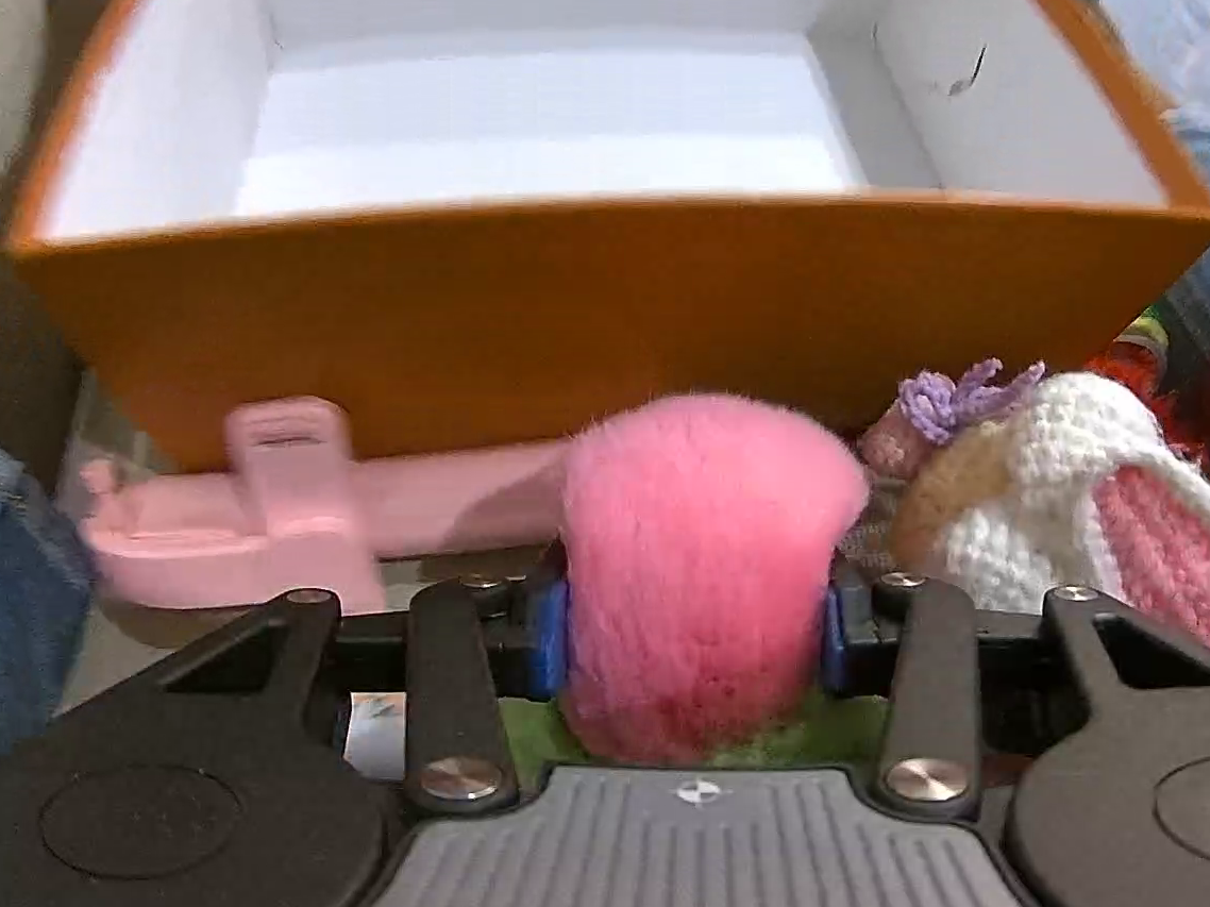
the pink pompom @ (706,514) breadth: 39 millimetres
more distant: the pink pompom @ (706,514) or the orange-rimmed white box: the orange-rimmed white box
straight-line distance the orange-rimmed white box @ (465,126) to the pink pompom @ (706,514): 233 millimetres
